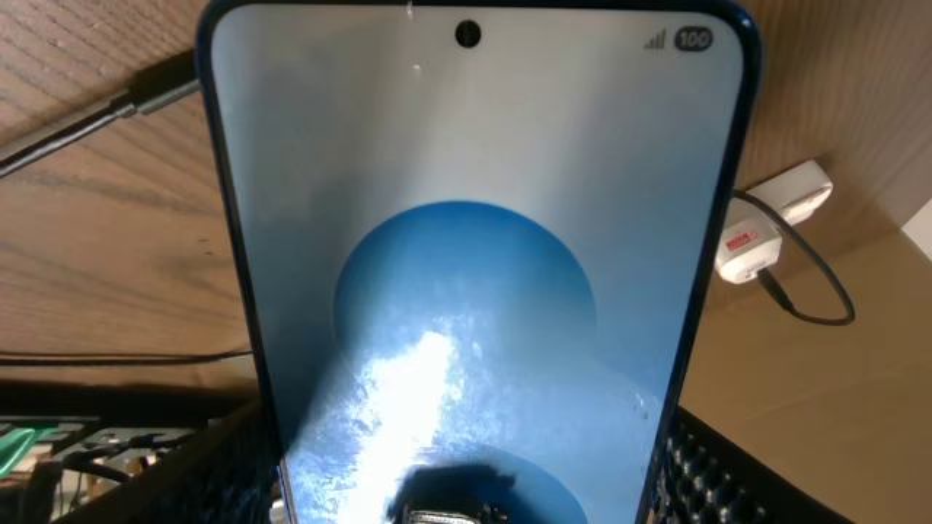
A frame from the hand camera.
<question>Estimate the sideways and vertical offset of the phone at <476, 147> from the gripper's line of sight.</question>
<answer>0.1 in to the right, 2.2 in up</answer>
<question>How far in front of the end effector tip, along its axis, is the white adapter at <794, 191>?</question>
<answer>11.4 in</answer>
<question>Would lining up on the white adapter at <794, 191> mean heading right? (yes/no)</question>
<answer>Yes</answer>
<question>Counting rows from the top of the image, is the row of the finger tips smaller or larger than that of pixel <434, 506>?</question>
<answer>Smaller</answer>
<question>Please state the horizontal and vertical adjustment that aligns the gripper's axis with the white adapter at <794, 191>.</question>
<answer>10.2 in to the right, 1.6 in down</answer>
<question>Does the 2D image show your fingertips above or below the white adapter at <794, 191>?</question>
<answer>Below</answer>
